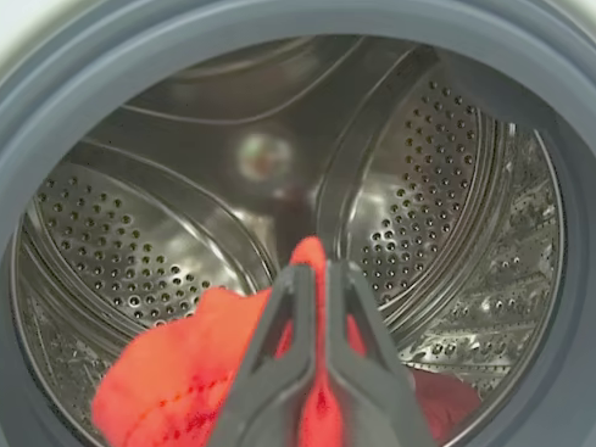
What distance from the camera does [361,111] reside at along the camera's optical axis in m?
0.626

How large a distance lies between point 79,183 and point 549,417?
48.3 cm

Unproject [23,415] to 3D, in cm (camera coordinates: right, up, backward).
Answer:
(-12.8, -9.0, -28.3)

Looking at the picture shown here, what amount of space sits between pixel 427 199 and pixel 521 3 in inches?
18.41

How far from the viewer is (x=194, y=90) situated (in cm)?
58.0

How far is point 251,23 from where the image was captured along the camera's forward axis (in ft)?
0.683

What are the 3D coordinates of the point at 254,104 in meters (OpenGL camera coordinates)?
(-0.043, 0.117, -0.601)

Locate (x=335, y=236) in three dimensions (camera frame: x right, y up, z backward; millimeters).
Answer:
(41, -16, -655)

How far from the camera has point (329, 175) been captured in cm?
64.4

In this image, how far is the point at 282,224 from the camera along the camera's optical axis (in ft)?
2.134

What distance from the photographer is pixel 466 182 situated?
0.677 metres

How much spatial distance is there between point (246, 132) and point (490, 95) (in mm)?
364

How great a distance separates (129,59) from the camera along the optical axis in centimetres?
20.8

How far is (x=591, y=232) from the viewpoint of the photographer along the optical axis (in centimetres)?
29.6

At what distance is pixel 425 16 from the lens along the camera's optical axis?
0.212 metres

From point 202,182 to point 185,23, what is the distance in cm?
42.3
